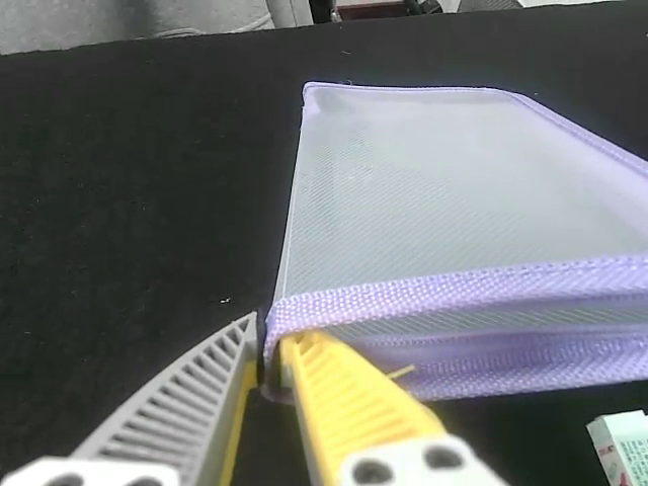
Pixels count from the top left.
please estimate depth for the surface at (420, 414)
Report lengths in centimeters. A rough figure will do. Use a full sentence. In this image, the depth of the surface at (420, 414) is roughly 9 cm.
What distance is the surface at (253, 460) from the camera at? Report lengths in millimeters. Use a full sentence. The camera is separated from the surface at (253, 460) by 182 mm.
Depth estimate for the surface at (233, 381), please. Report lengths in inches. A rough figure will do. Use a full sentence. The surface at (233, 381) lies at roughly 4 in from the camera.
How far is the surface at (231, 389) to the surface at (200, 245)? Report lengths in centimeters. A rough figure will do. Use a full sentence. The distance of the surface at (231, 389) from the surface at (200, 245) is about 14 cm.
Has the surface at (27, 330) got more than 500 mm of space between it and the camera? no
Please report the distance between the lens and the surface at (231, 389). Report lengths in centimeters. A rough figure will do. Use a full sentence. From the lens, the surface at (231, 389) is about 10 cm away.
